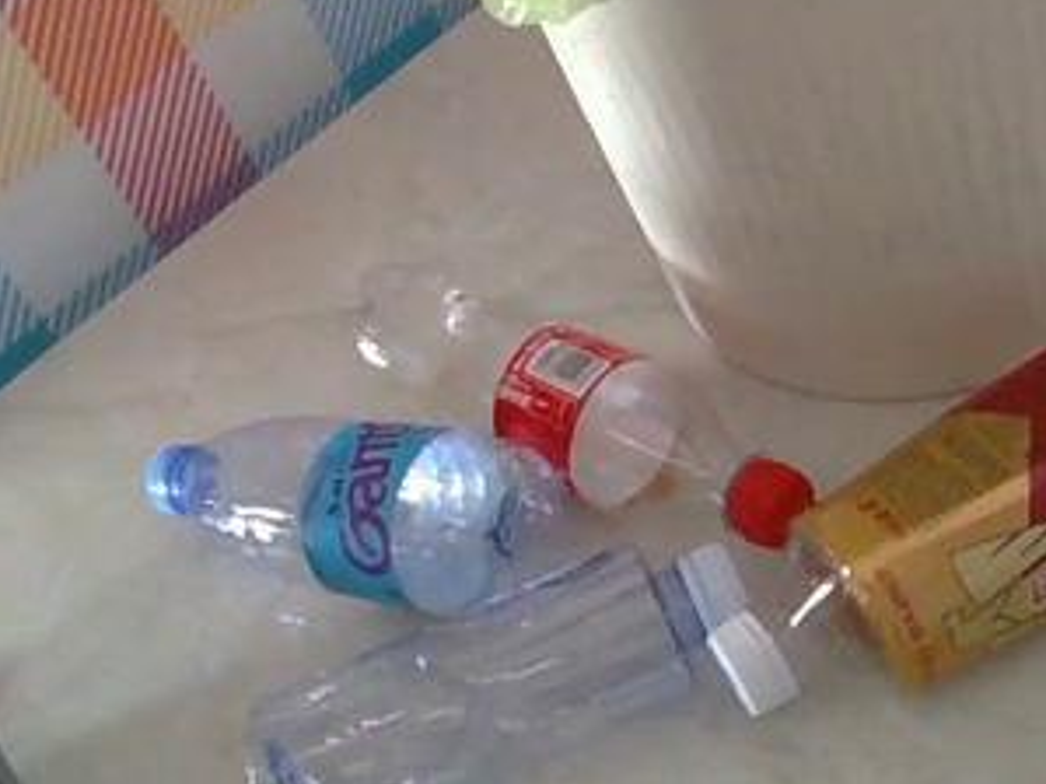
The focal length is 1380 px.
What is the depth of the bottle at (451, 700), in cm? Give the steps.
True size ≈ 17.9 cm
Edges: (250, 760), (746, 613)
Size in pixels = √((746 − 250)² + (760 − 613)²) = 517 px
Depth = focal length × true size / size in pixels = 1380 × 17.9 / 517 = 47.8 cm
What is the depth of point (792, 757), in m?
0.449
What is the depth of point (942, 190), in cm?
46.5
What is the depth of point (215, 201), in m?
0.928
